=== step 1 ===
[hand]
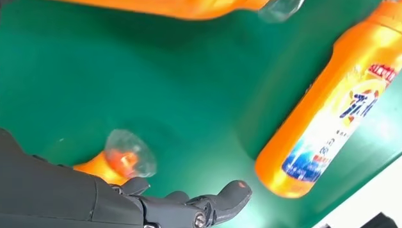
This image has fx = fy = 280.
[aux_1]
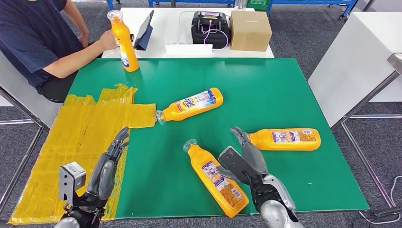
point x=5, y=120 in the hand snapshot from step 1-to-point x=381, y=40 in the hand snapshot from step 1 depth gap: 6.5 centimetres.
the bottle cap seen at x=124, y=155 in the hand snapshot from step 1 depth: 29.8 centimetres.
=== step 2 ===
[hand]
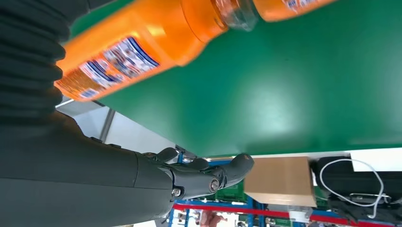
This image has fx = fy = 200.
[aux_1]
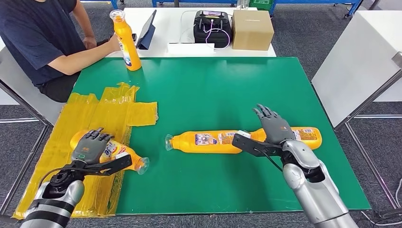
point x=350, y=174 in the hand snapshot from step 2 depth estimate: 60.0 centimetres.
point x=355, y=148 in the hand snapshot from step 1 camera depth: 54.7 centimetres.
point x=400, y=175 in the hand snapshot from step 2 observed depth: 56.3 centimetres.
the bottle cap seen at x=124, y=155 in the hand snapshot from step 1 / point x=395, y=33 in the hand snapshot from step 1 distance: 33.4 centimetres.
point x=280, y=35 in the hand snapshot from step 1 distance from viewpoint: 35.1 centimetres.
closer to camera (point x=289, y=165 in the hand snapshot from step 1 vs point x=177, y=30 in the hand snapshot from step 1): Point x=177, y=30 in the hand snapshot from step 1.
